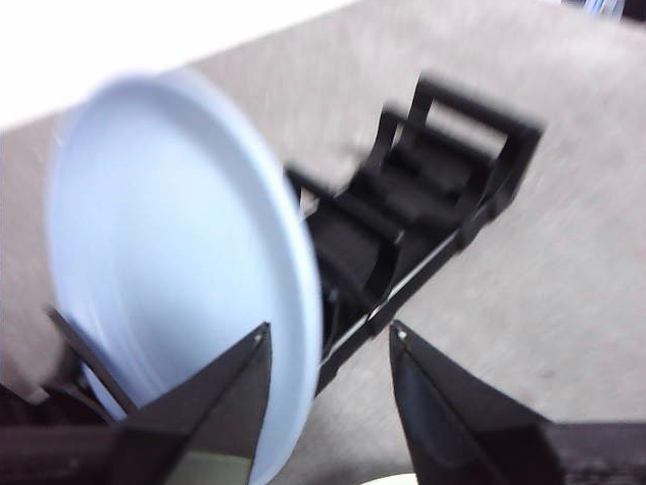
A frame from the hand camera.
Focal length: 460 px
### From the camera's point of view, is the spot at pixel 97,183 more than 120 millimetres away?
yes

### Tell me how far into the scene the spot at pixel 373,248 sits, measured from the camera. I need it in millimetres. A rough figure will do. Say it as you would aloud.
three hundred forty-eight millimetres

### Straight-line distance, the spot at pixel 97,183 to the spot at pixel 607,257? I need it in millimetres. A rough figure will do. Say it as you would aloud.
three hundred seventy-nine millimetres

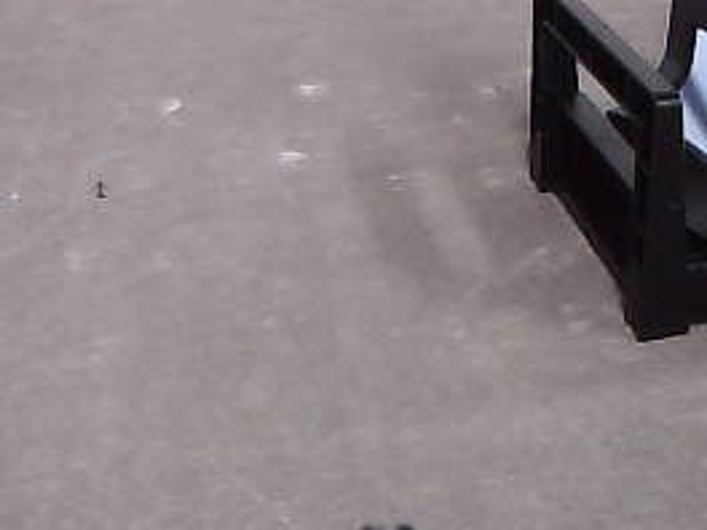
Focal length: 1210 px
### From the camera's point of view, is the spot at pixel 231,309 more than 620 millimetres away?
no

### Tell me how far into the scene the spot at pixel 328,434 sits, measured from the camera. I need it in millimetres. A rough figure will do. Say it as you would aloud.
three hundred thirty-five millimetres

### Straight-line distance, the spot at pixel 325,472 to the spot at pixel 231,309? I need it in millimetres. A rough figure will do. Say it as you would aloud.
ninety-one millimetres

